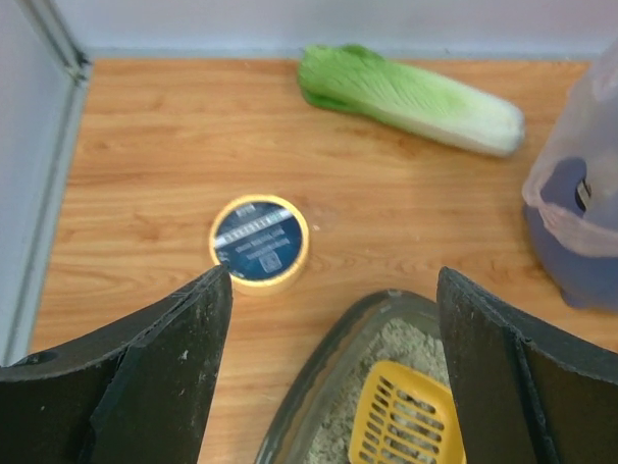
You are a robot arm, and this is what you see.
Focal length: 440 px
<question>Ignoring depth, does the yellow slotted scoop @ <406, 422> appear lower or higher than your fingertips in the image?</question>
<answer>lower</answer>
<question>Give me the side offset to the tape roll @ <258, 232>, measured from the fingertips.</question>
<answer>8.4cm to the left</answer>
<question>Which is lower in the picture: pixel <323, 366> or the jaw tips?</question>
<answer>pixel <323, 366></answer>
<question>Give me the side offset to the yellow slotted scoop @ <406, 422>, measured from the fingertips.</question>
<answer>6.6cm to the right</answer>
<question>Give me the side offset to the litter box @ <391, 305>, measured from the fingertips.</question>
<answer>5.1cm to the right</answer>
